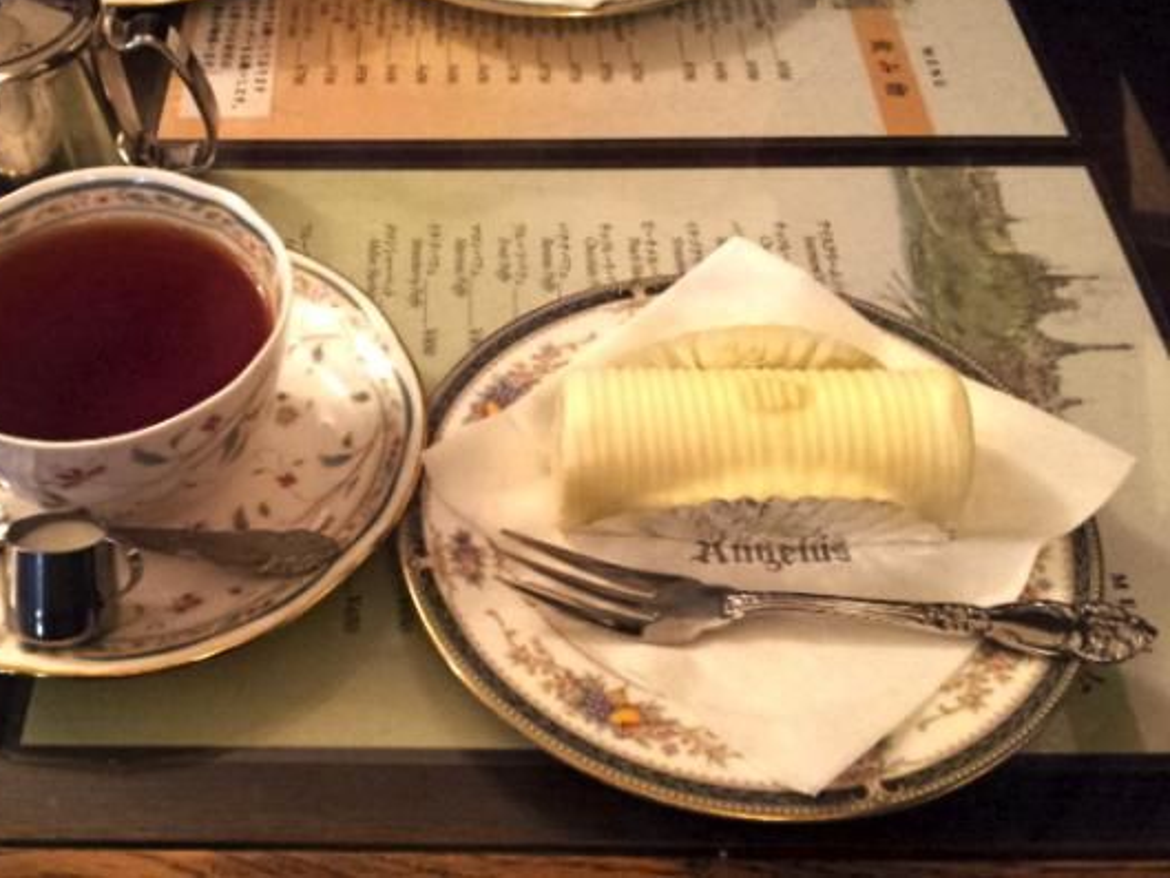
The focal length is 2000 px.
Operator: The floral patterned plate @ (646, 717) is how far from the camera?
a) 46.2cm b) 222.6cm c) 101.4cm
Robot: a
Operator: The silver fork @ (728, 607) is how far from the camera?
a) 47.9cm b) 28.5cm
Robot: a
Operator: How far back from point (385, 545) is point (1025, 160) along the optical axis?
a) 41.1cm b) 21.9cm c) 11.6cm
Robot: c
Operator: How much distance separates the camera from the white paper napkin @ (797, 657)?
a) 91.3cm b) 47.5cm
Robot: b
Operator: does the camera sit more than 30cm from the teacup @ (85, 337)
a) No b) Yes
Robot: b
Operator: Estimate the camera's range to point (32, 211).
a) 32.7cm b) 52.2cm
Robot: b
